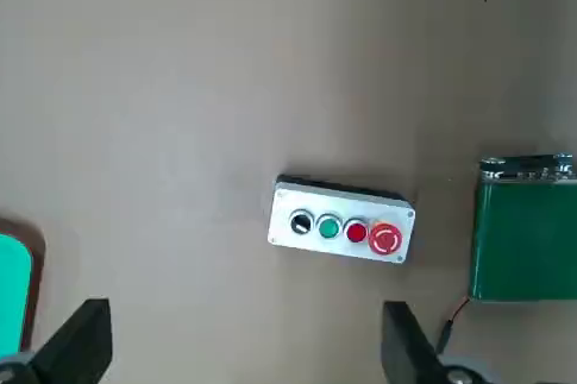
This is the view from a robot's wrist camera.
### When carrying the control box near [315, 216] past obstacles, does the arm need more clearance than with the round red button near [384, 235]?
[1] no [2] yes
2

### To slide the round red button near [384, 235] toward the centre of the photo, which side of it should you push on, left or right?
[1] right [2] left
1

